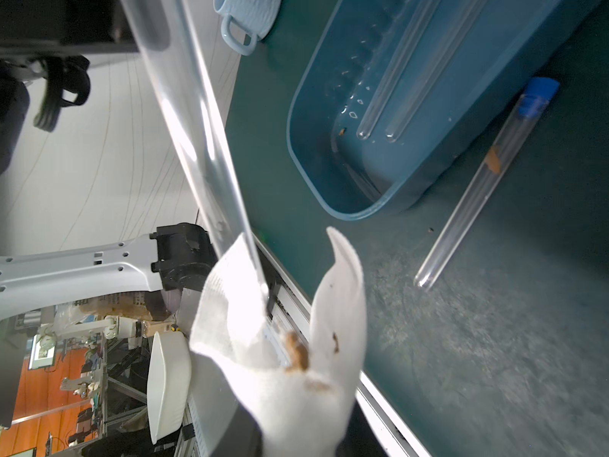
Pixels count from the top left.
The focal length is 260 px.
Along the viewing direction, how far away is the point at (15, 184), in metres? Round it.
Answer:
It's 0.45 m away.
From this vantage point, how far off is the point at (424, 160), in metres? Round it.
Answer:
It's roughly 0.17 m from the lens.
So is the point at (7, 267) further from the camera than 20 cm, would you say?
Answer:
Yes
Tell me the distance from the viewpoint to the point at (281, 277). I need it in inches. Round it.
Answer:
I'd say 15 in.
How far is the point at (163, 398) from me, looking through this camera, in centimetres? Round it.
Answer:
It's 55 cm away.
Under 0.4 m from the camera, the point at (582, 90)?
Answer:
Yes
